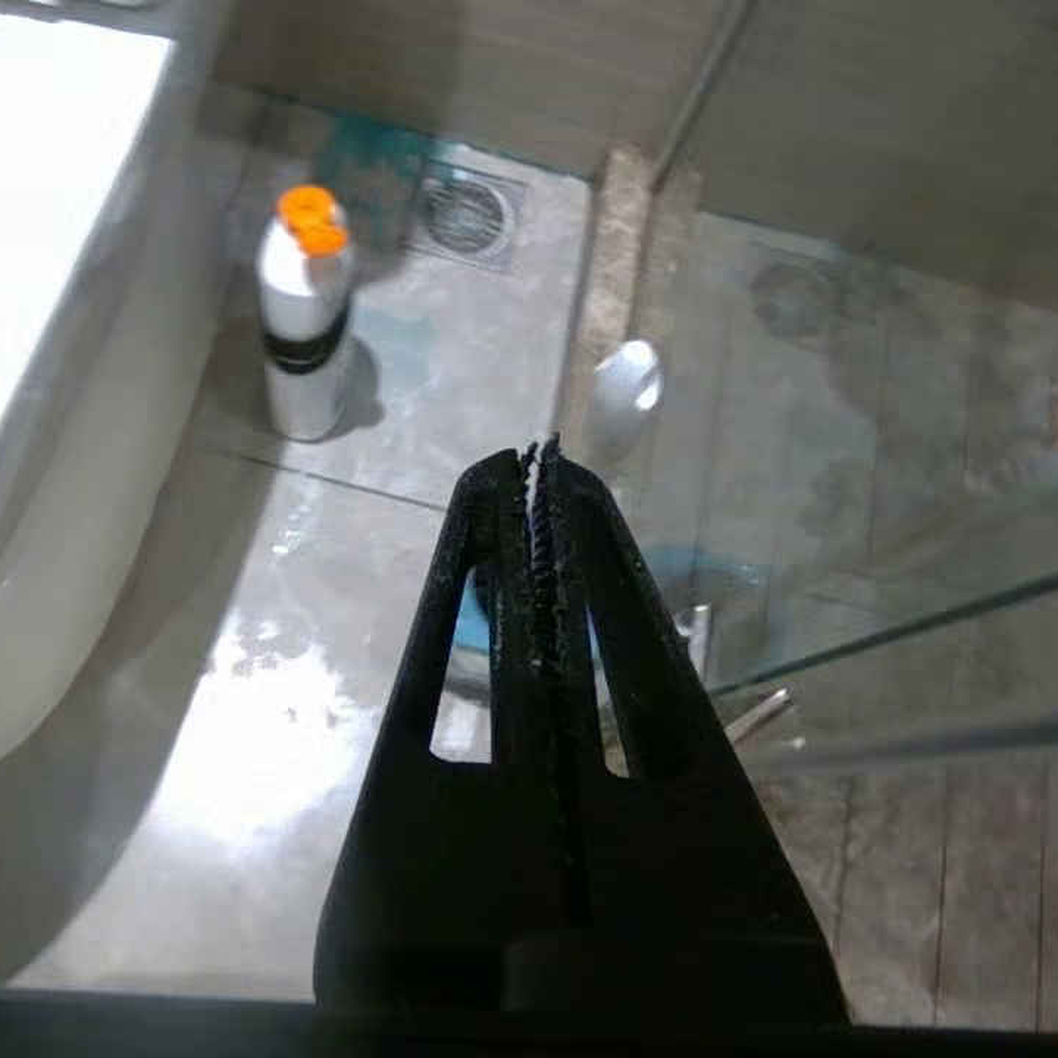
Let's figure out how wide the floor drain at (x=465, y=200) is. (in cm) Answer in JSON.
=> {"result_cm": 9.6}
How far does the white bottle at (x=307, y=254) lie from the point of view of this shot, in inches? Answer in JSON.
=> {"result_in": 22.5}
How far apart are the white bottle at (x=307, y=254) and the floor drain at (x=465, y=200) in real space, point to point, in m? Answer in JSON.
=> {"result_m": 0.368}
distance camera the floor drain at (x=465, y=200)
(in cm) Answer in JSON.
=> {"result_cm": 89.5}
